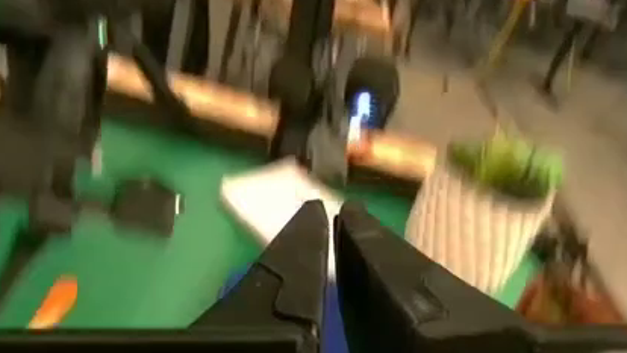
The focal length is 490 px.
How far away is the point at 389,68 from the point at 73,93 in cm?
202.6

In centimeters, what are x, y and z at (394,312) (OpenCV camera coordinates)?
(1.0, 1.8, 6.6)

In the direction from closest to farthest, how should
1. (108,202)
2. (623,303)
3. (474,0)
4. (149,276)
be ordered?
(108,202)
(149,276)
(623,303)
(474,0)

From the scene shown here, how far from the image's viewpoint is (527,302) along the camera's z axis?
17.03 inches

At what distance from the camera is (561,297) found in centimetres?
44.4

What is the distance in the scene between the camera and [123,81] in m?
0.717

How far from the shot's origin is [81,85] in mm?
284

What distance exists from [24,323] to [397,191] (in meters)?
0.483

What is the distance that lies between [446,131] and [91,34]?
2694 mm

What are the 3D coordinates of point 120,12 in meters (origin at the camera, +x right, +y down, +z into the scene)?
(-0.118, -0.100, 0.288)

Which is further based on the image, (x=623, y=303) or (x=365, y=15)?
(x=623, y=303)

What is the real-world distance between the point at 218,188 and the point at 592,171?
10.037 feet

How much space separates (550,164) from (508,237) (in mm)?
89

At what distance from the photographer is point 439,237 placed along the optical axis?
546 millimetres

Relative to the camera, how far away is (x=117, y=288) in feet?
1.441

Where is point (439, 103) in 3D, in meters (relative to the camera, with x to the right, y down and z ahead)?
(0.810, -0.473, 3.169)

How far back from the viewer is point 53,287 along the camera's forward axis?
0.421 m

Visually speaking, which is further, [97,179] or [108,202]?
[97,179]

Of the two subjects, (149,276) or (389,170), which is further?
(389,170)

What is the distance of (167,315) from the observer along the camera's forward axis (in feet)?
1.420

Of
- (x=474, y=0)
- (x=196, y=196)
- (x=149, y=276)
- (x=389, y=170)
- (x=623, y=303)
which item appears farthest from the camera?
(x=474, y=0)

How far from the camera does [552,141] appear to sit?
3.301 m

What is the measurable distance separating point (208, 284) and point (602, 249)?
2.371 m
